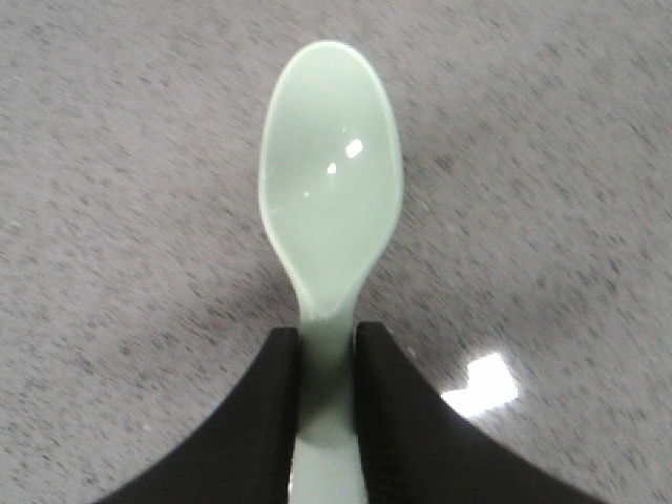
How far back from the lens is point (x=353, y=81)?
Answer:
Maybe 11.0cm.
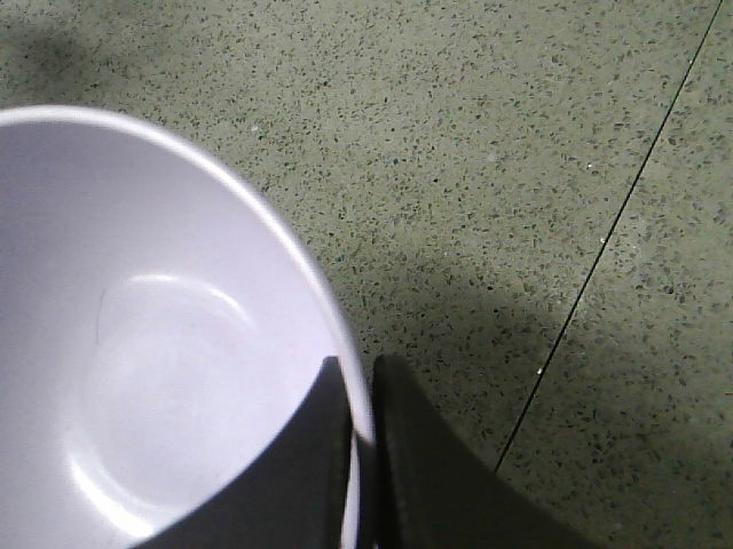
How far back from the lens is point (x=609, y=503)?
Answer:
Maybe 21.9cm.
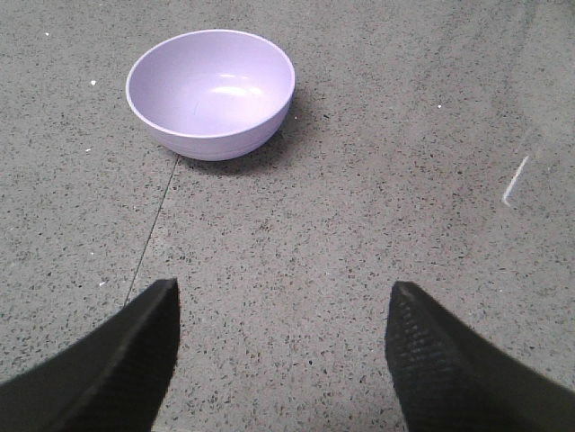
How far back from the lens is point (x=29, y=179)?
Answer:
Maybe 37.0cm.
